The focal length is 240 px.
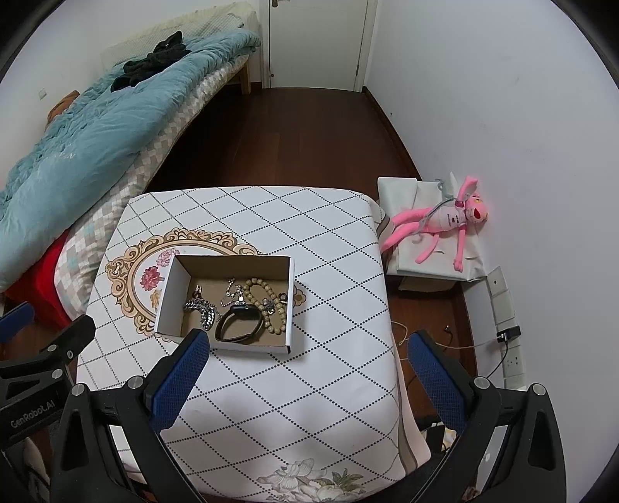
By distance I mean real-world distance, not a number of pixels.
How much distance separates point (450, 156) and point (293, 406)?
103.1 cm

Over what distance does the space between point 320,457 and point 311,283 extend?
0.27 meters

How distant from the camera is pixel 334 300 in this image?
0.37m

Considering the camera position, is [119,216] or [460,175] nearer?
[119,216]

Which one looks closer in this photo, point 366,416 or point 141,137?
point 366,416

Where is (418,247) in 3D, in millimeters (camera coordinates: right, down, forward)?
(372, -51, 742)

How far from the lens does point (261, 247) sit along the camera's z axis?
410 mm

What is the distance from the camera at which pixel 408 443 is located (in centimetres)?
27.7

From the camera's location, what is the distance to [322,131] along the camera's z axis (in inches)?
55.00

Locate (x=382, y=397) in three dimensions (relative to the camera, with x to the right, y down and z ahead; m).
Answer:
(0.108, 0.195, 0.294)

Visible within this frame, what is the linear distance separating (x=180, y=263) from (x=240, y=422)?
9.93 inches

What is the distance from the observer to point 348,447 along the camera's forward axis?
0.26 metres

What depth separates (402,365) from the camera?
29.29 inches

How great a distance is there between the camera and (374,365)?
0.32 metres

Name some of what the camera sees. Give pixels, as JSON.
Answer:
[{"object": "thin sparkly chain", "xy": [233, 295]}, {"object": "black band", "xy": [237, 323]}, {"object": "white door", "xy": [317, 39]}, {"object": "tan bead bracelet", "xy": [270, 305]}, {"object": "blue quilt", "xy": [77, 142]}, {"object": "silver chain", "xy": [203, 309]}]

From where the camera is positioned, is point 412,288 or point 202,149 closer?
point 412,288

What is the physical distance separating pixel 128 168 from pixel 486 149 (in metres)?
1.12

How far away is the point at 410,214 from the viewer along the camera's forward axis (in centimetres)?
77.0
